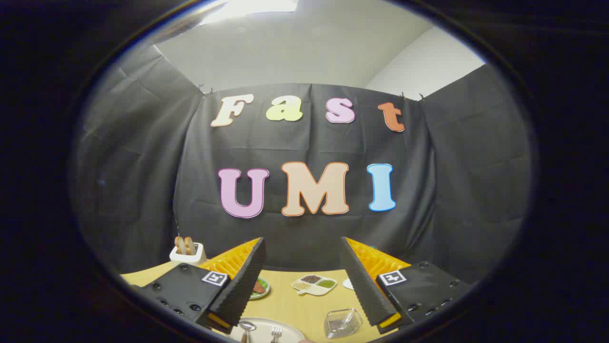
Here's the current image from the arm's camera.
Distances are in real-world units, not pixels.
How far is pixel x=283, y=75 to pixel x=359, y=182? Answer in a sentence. A straight line from pixel x=283, y=75 to pixel x=359, y=182 would be 206.4 centimeters long.
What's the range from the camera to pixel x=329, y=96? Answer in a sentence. Pixel x=329, y=96 lies at roughly 94.0 centimeters from the camera.
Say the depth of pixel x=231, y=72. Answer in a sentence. The camera depth at pixel x=231, y=72 is 151.4 centimeters.
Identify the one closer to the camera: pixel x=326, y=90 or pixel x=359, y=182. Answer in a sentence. Weighing pixel x=326, y=90 against pixel x=359, y=182 for camera distance, the nearer is pixel x=359, y=182.
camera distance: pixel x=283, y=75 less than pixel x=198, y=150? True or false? false
